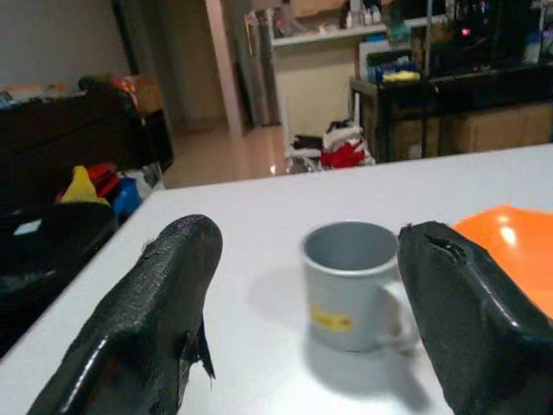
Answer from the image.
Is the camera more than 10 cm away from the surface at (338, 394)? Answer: Yes
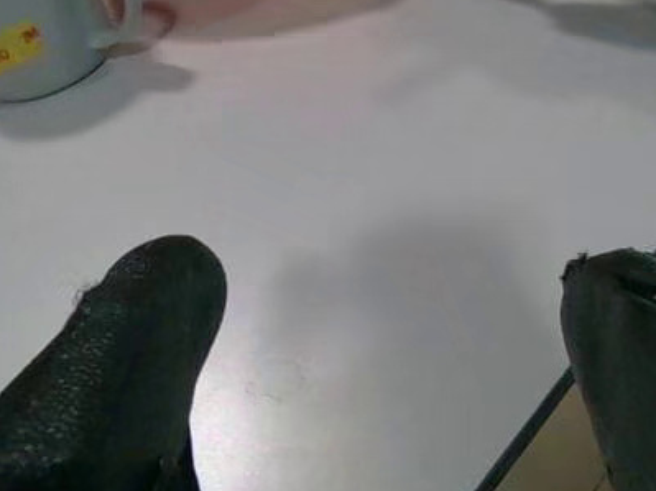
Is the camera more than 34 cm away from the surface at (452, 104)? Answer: No
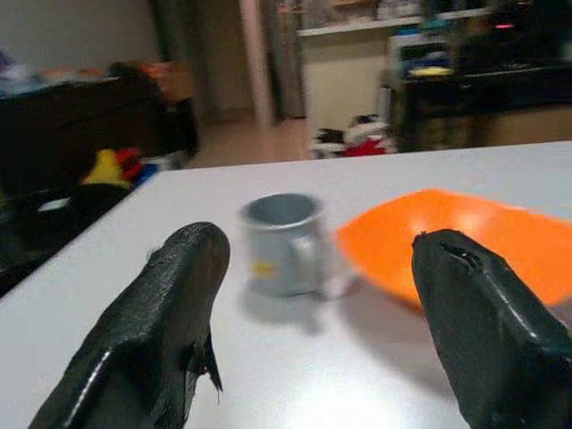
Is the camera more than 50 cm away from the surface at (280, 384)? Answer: No
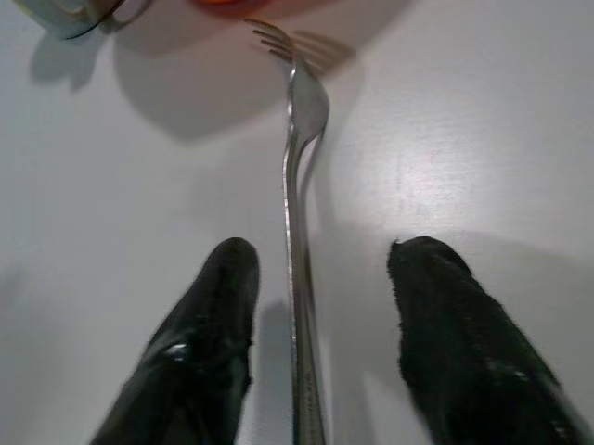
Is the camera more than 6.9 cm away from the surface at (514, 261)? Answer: Yes
